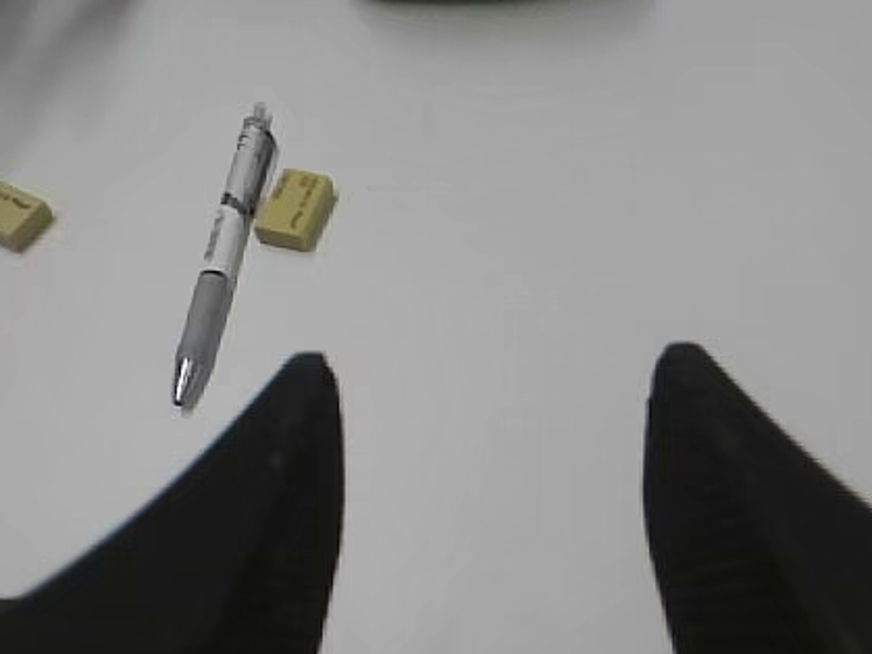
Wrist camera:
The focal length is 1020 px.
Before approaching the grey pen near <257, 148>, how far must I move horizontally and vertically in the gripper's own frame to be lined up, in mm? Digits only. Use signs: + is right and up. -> (-96, -80)
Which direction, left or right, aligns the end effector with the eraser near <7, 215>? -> left
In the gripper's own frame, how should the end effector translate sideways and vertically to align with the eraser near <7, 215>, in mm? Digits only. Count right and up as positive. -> (-189, -96)
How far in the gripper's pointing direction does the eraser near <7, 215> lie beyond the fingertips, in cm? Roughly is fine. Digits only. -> 28
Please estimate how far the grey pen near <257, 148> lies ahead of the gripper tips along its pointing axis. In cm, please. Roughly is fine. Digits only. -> 31
